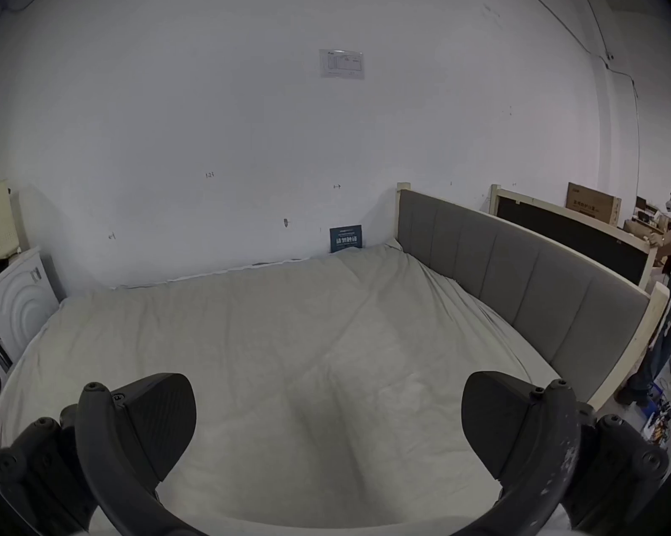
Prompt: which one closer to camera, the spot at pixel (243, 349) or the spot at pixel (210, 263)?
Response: the spot at pixel (243, 349)

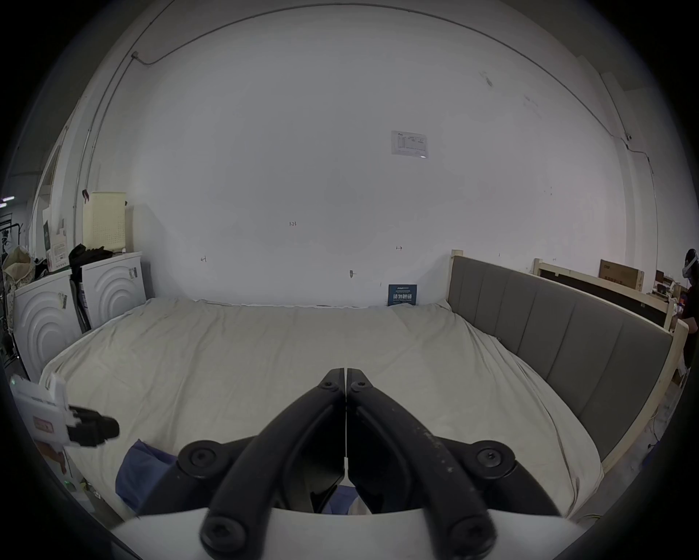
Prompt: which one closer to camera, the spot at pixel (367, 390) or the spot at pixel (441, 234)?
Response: the spot at pixel (367, 390)

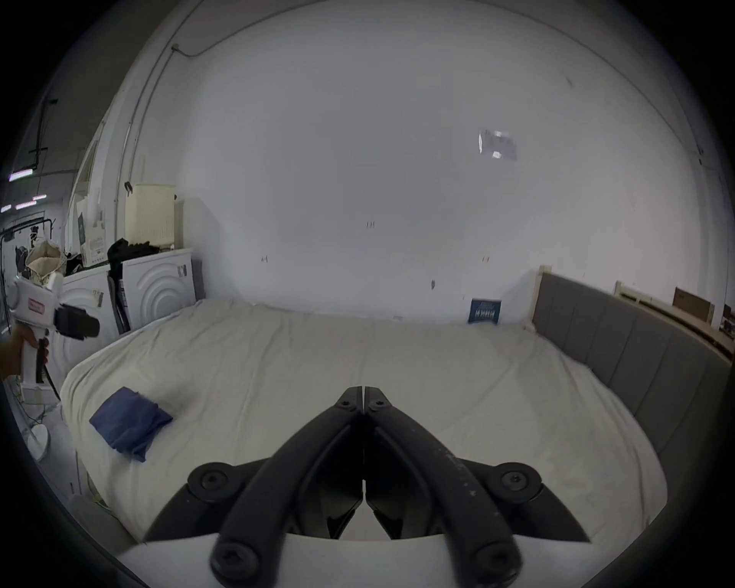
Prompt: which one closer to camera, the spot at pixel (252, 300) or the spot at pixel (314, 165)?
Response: the spot at pixel (314, 165)

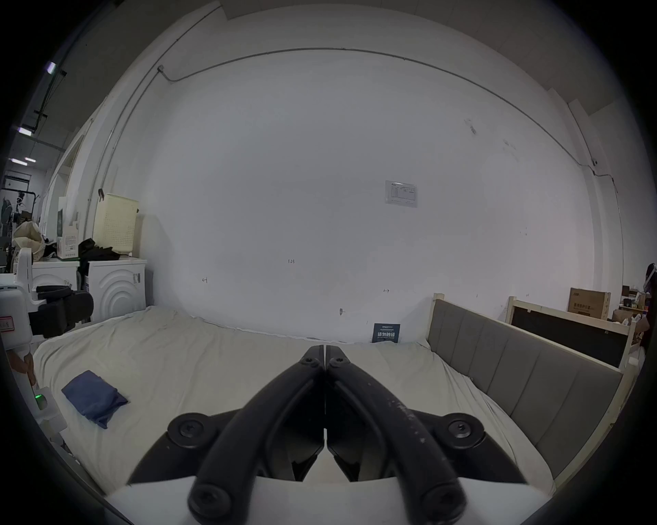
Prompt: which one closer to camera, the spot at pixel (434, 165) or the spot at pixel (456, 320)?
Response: the spot at pixel (456, 320)

